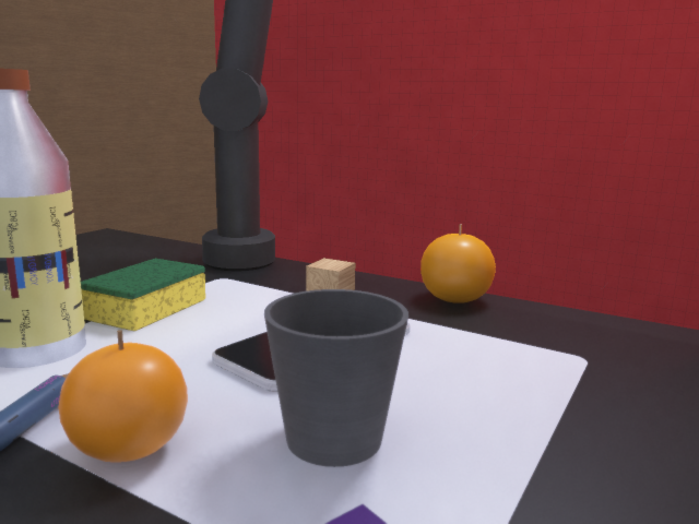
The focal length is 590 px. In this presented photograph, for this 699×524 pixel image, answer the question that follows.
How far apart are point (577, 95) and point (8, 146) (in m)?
0.654

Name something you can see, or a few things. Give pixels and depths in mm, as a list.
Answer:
- cup (335,370): 282 mm
- block (330,275): 544 mm
- sponge (142,293): 478 mm

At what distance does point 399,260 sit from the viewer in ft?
3.065

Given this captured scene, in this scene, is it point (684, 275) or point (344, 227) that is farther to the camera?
point (344, 227)

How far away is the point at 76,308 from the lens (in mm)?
432

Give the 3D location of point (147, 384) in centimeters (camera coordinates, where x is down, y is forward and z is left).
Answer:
(6.0, 28.9, 9.9)

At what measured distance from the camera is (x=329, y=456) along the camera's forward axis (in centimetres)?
30.4

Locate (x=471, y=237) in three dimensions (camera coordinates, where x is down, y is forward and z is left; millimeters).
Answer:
(-23, 556, -115)

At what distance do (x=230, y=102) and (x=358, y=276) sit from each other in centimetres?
22.9

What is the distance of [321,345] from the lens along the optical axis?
278mm

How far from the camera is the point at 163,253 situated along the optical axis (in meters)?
0.723

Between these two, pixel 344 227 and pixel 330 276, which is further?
pixel 344 227

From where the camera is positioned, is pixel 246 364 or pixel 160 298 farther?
pixel 160 298

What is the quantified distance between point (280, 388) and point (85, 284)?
0.859ft

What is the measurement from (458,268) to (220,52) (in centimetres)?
33.8

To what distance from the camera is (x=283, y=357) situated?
292mm

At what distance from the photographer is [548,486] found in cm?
29.5

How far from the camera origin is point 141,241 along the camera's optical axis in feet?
2.565
